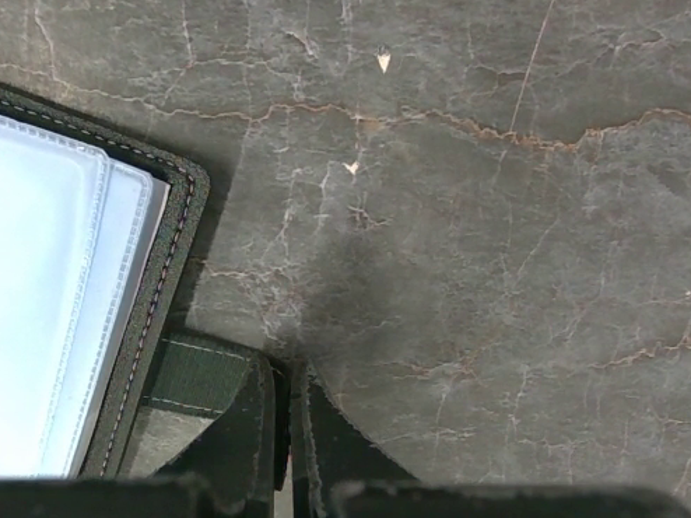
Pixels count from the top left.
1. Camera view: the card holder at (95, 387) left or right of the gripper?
Left.
